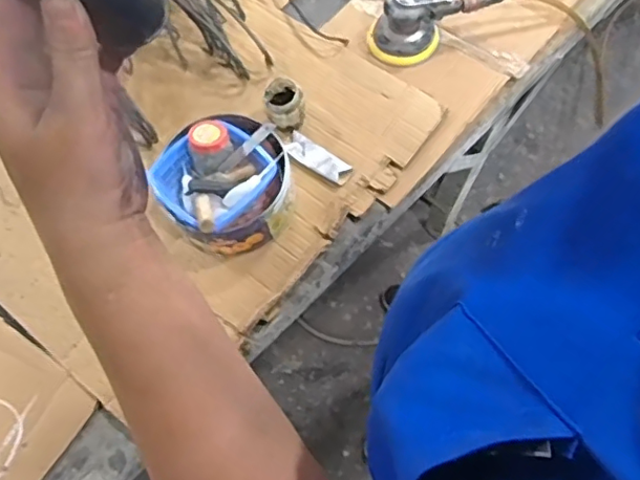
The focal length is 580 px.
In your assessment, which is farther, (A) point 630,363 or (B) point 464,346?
(B) point 464,346

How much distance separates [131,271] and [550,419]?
0.649ft

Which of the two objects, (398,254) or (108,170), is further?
(398,254)

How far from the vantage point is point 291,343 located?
1452 mm

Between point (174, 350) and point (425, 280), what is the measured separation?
0.161 metres

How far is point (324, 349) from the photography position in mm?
1451

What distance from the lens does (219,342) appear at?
0.322m

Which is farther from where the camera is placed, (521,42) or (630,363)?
(521,42)

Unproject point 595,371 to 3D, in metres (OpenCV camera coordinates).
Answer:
(0.105, 0.050, 0.222)

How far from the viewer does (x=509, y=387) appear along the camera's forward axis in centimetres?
23.8

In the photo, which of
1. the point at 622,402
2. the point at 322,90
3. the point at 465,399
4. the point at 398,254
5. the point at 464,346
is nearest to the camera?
the point at 622,402

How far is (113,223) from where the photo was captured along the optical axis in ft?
0.904

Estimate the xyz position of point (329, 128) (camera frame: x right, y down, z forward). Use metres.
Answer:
(0.016, -0.175, 0.913)

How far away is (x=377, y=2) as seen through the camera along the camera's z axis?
1017 mm

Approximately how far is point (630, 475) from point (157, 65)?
957 mm

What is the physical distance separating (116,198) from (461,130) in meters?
0.722

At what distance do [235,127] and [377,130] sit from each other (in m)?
0.220

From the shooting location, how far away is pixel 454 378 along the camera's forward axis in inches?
10.12

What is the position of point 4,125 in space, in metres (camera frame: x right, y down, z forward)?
(-0.140, -0.051, 0.259)

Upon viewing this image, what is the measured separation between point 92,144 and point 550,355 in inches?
8.58

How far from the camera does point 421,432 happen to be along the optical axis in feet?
0.776

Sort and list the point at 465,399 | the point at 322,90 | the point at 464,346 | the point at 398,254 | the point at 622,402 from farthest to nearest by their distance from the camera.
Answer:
1. the point at 398,254
2. the point at 322,90
3. the point at 464,346
4. the point at 465,399
5. the point at 622,402

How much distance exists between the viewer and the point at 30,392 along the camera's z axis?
805mm
